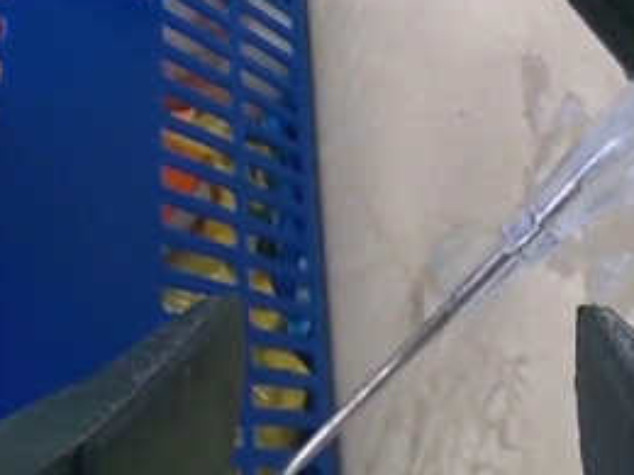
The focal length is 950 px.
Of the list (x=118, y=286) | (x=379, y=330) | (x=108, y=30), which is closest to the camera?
(x=118, y=286)

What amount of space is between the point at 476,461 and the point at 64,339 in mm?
149

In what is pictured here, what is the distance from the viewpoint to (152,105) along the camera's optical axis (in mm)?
365

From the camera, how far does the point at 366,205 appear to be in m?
0.414

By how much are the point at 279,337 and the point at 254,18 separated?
14.6cm

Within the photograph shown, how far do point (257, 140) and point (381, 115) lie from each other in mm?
55

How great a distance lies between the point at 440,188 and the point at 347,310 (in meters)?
0.067

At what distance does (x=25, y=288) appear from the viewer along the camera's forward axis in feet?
0.986

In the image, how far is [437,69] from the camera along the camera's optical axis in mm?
400

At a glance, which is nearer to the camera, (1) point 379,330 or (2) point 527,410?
(2) point 527,410

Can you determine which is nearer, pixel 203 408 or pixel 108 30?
pixel 203 408

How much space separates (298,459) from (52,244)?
4.83 inches

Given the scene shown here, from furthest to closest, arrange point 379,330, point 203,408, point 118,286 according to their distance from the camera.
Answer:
point 379,330 → point 118,286 → point 203,408

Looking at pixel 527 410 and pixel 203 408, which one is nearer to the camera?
pixel 203 408

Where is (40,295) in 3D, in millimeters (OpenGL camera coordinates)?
(-82, -17, -304)

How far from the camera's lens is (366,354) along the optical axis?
396mm

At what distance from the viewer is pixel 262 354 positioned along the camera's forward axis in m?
0.379

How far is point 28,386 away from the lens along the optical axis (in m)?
0.292

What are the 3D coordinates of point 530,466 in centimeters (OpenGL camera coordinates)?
(7.4, -8.0, -32.9)

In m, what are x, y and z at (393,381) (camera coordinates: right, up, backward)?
(0.031, -0.057, -0.382)

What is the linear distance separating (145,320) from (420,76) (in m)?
0.158

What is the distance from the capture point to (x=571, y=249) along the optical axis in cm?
33.4

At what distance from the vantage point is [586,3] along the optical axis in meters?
0.116
